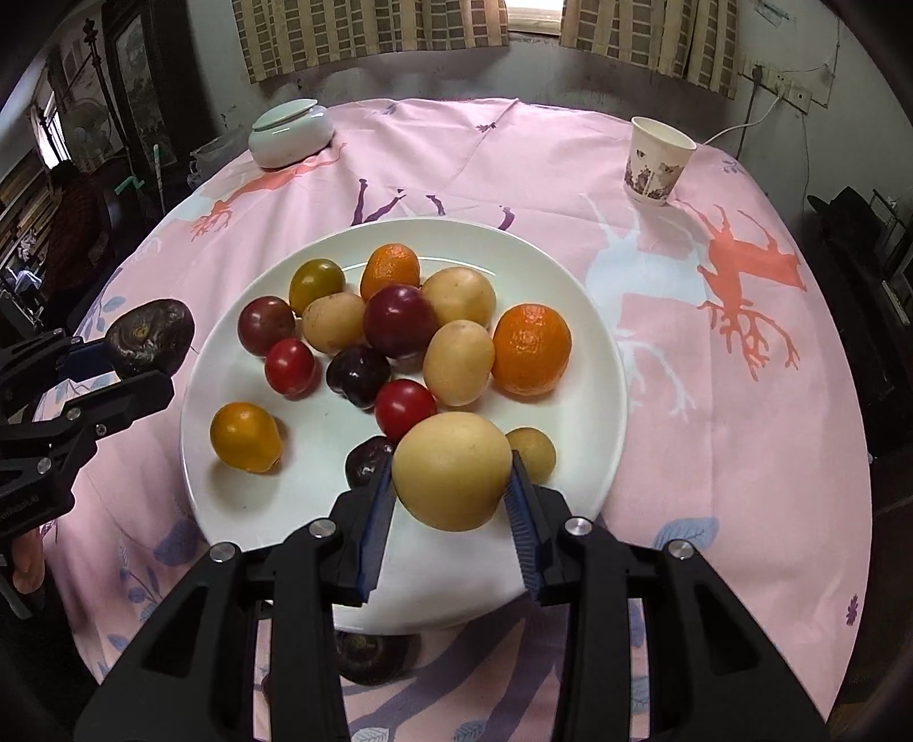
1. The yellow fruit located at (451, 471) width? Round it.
4 centimeters
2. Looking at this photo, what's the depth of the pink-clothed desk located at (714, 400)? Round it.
18 centimeters
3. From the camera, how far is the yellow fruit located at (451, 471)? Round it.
9 centimeters
